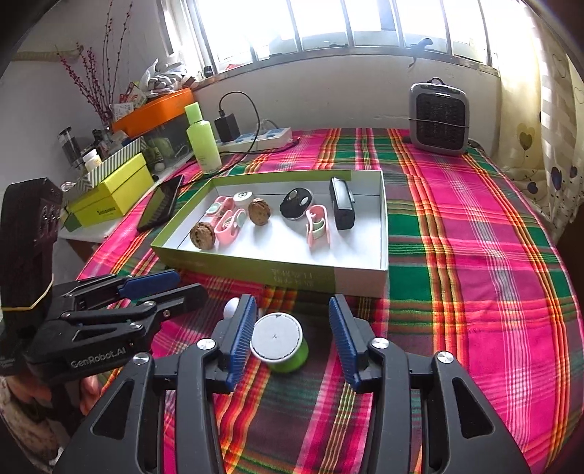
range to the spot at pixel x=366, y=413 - 10.6 cm
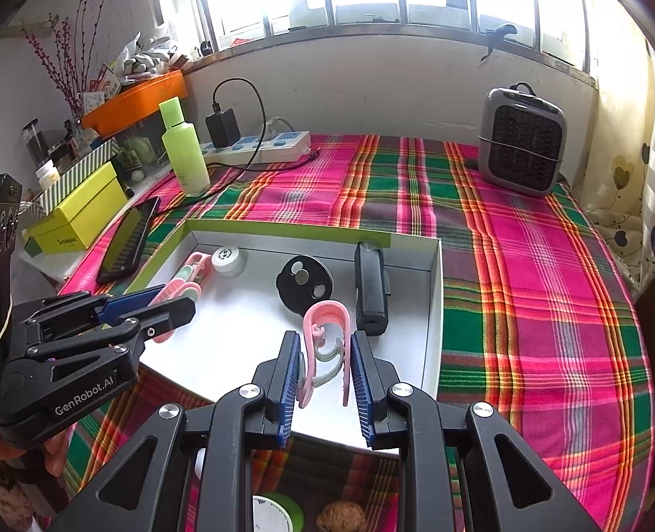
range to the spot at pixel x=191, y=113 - 54.4 cm
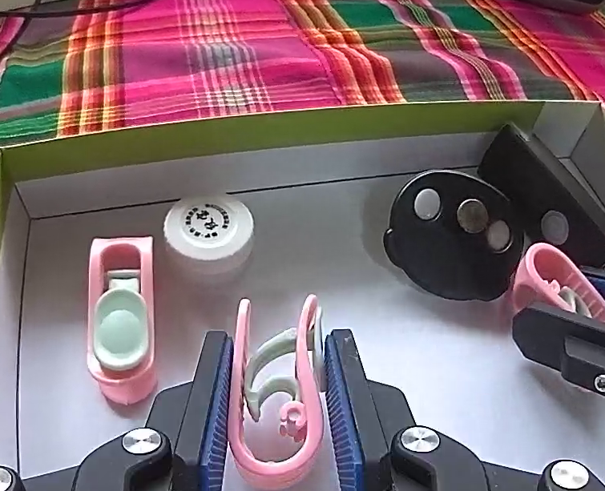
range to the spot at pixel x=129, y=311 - 11.9 cm
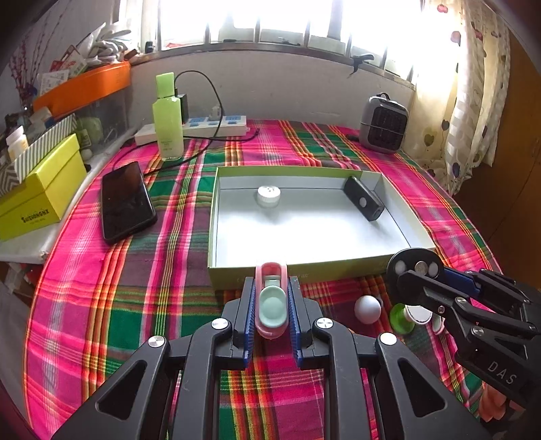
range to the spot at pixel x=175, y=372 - 6.3 cm
